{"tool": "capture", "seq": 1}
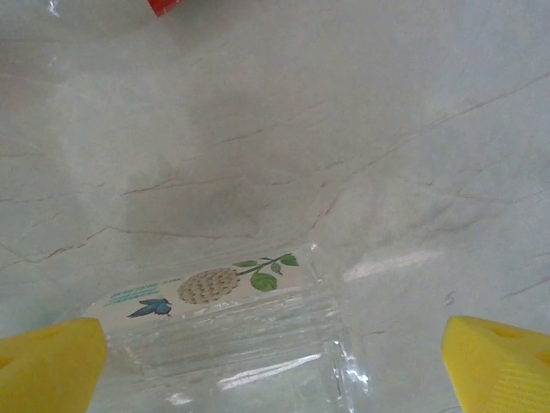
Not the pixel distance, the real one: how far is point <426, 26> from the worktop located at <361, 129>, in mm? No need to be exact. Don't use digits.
Forty-eight millimetres

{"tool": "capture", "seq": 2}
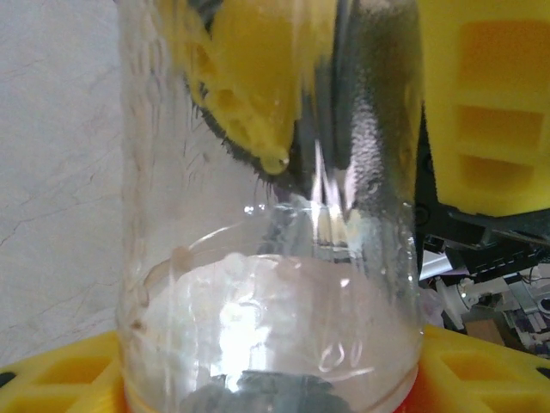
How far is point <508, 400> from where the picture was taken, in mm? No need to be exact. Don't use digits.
Fifty-seven millimetres

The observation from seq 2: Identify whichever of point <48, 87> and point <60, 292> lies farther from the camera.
Point <48, 87>

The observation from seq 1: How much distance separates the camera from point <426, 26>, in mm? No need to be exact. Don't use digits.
One hundred thirty-five millimetres

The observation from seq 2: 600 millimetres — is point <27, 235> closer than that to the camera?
Yes

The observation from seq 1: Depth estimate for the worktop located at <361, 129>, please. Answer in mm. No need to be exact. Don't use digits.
One hundred forty-two millimetres

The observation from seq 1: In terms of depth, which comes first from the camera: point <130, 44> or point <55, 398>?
Point <55, 398>

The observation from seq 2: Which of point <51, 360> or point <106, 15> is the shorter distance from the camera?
Point <51, 360>

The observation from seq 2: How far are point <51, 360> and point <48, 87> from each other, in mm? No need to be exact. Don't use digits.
Four hundred twenty-nine millimetres

